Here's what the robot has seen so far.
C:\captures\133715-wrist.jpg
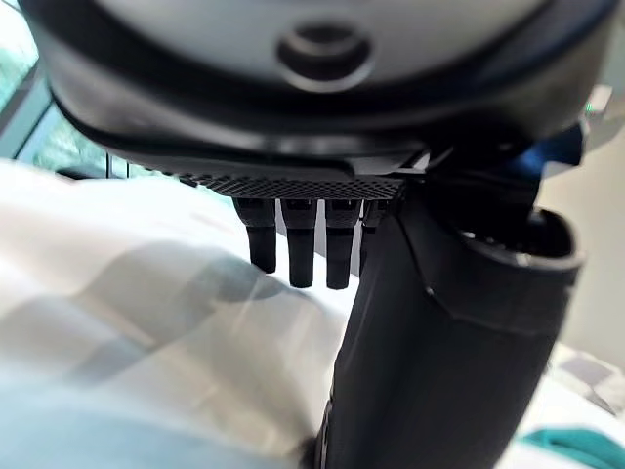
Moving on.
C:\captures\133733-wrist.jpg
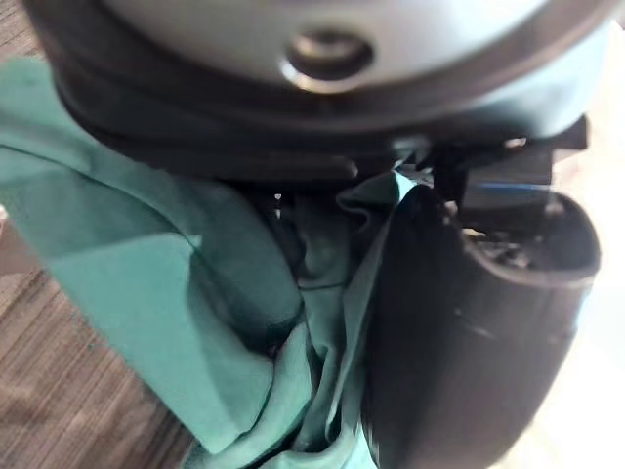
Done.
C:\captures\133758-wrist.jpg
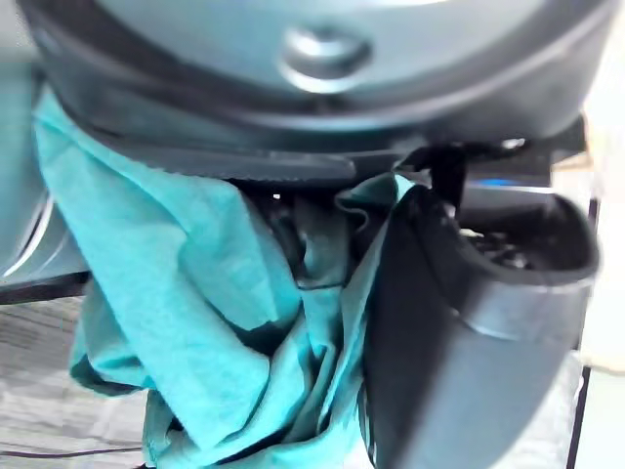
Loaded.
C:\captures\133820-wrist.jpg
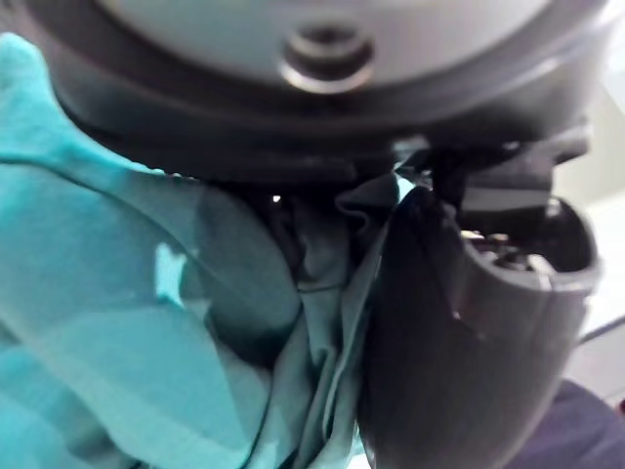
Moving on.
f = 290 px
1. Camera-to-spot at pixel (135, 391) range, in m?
0.069
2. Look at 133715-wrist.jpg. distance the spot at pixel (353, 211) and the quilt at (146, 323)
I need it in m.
0.095
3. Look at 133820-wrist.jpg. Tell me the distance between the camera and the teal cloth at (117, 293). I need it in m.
0.070
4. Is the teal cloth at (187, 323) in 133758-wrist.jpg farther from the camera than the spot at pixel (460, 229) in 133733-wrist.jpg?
yes
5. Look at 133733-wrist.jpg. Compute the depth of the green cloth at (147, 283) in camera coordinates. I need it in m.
0.073
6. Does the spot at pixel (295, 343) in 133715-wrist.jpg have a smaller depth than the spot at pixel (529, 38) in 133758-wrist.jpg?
no
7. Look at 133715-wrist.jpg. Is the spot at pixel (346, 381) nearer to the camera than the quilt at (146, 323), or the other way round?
spot at pixel (346, 381)
